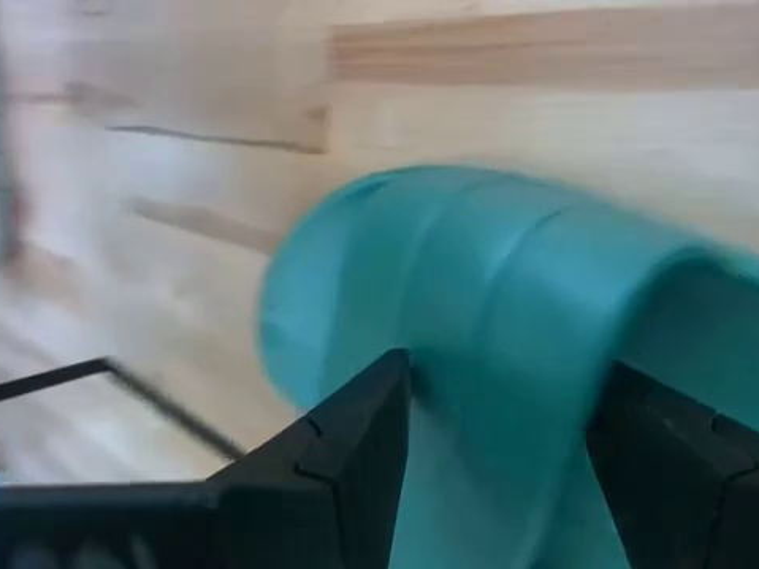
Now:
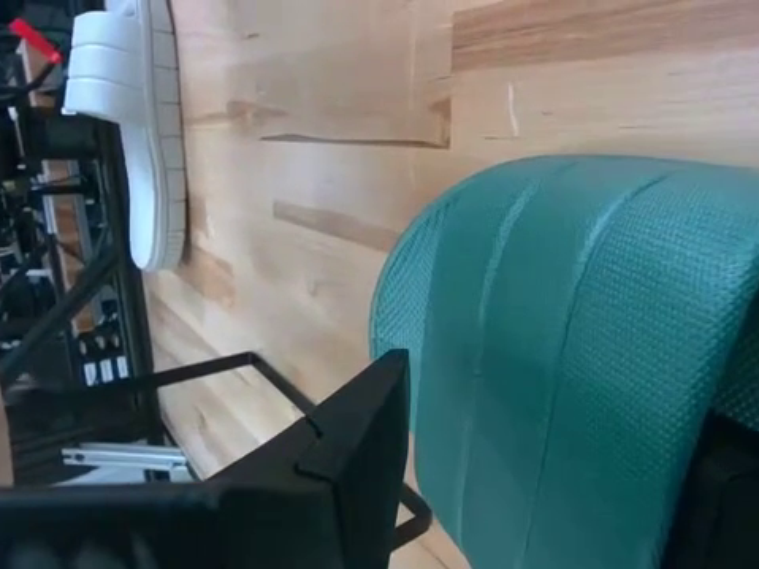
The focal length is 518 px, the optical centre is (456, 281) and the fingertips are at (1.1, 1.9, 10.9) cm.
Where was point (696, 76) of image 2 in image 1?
[561, 111]
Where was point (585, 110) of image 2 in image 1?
[460, 129]
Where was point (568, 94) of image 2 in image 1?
[444, 114]
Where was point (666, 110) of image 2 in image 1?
[533, 136]
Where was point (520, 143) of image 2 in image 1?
[397, 154]
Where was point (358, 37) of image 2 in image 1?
[227, 34]
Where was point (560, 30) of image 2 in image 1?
[437, 56]
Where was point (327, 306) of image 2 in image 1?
[195, 307]
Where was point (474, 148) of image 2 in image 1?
[352, 155]
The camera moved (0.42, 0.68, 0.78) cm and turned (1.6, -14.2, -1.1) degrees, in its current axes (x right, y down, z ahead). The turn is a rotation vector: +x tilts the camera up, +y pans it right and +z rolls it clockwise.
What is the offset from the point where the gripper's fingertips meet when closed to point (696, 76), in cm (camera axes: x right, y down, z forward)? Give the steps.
Same point in image 1: (561, 111)
Lens distortion: small
Without the rotation = (561, 111) rotated by (-1.6, 14.2, 1.1) degrees = (707, 116)
Shift in y = 116 - 76 = 40 px
Pixels from centre = 116 - 281 = -165 px
Depth = (focal length × move down - pixels from centre × move ahead) / shift = (518 × 0.68 - (-165) × 0.78) / 40 = (352.24 - (-128.7)) / 40 = 480.94 / 40 = 12.0 cm
Right of the camera = (x - centre x) × depth / focal length = (696 - 456) × 12.0 / 518 = 5.6 cm
Down from the camera = (y - centre y) × depth / focal length = (76 - 281) × 12.0 / 518 = -4.7 cm
Offset = (right, down, depth) - fingertips = (5.6, -4.7, 12.0) - (1.1, 1.9, 10.9) = (4.5, -6.6, 1.1) cm
Between the fingers? no
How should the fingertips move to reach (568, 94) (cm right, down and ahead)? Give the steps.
Same point in image 1: (444, 114)
Lens distortion: small
Without the rotation = (444, 114) rotated by (-1.6, 14.2, 1.1) degrees = (577, 127)
Shift in y = 127 - 94 = 33 px
Pixels from centre = 127 - 281 = -154 px
Depth = (focal length × move down - pixels from centre × move ahead) / shift = (518 × 0.68 - (-154) × 0.78) / 33 = (352.24 - (-120.12)) / 33 = 472.36 / 33 = 14.3 cm
Right of the camera = (x - centre x) × depth / focal length = (568 - 456) × 14.3 / 518 = 3.1 cm
Down from the camera = (y - centre y) × depth / focal length = (94 - 281) × 14.3 / 518 = -5.2 cm
Offset = (right, down, depth) - fingertips = (3.1, -5.2, 14.3) - (1.1, 1.9, 10.9) = (2.0, -7.1, 3.4) cm
Between the fingers? no
